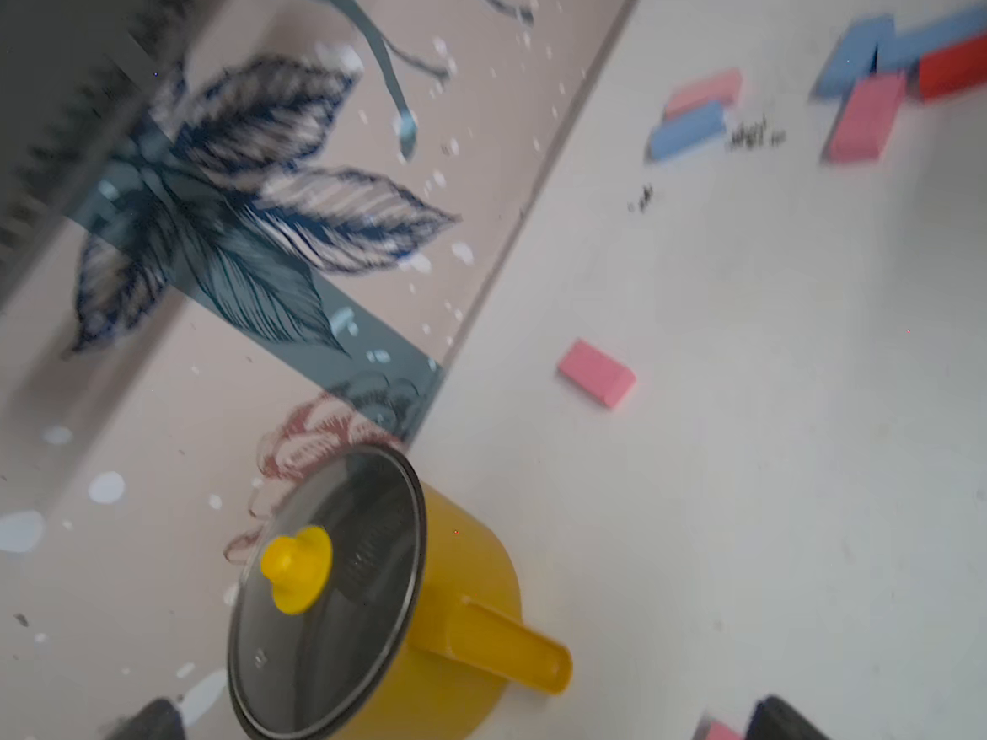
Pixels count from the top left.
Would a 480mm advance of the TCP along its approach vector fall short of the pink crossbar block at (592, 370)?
No.
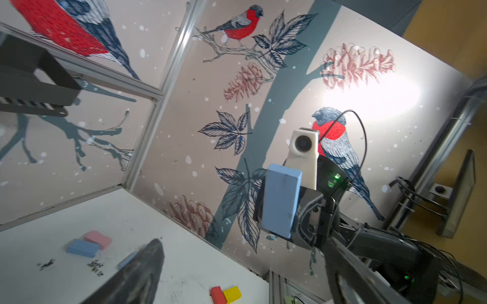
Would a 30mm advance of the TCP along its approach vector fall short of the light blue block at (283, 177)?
Yes.
